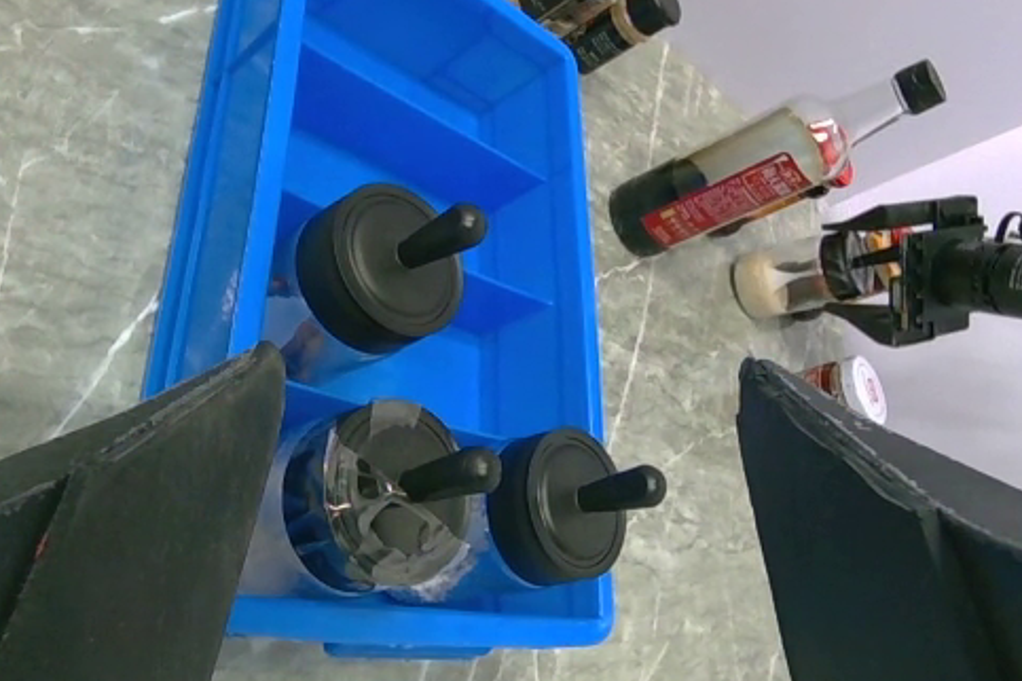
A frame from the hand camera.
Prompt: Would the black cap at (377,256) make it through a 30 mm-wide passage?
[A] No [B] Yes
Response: A

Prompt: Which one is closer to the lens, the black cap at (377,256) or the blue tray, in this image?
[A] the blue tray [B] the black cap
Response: B

